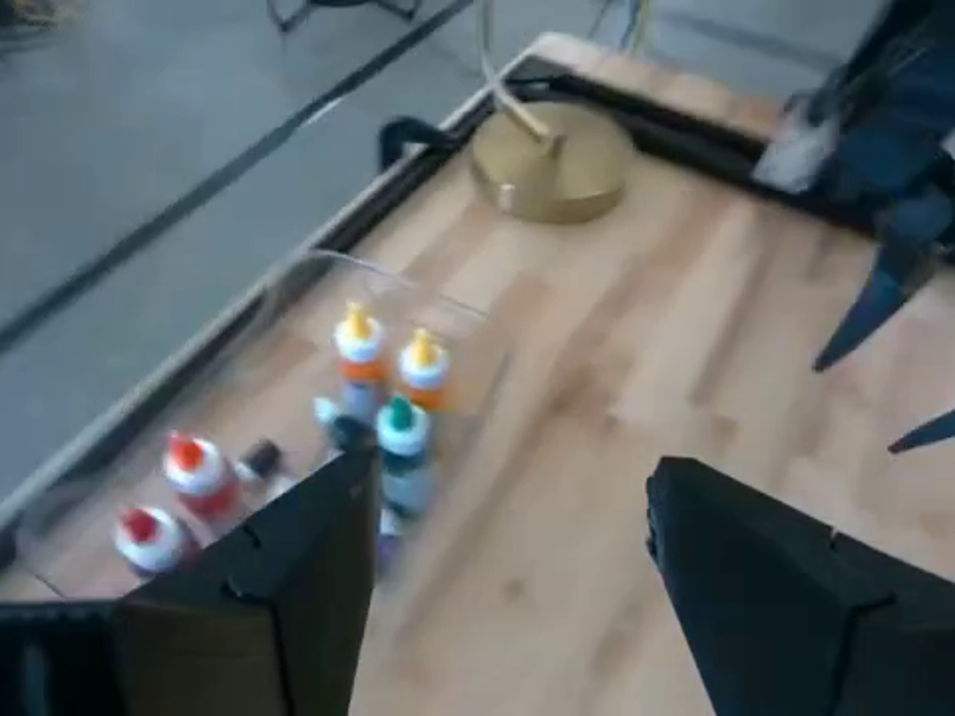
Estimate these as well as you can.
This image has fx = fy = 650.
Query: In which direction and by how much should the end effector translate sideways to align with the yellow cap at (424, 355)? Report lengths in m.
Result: left 0.036 m
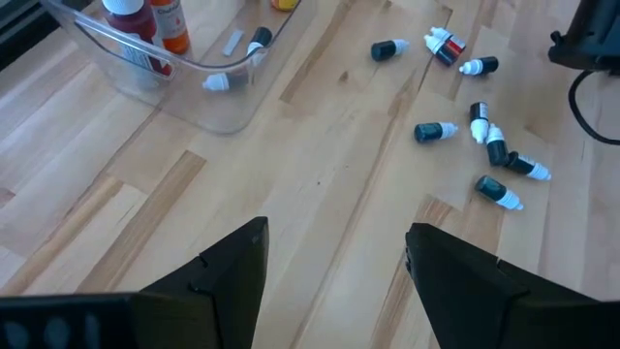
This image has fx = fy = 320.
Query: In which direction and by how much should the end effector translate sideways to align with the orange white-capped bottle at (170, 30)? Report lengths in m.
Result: left 0.143 m
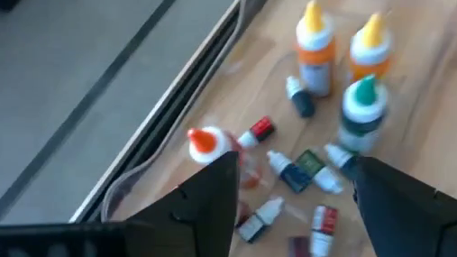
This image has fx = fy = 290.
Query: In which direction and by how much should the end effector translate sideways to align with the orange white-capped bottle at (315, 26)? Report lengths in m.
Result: right 0.023 m
